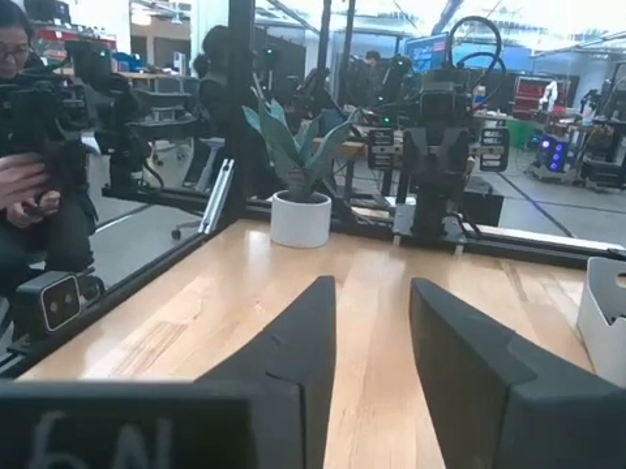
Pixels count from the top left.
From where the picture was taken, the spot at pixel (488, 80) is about 59.8cm away.
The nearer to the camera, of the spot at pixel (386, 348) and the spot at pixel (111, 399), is the spot at pixel (111, 399).
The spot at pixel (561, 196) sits 458.1cm from the camera.
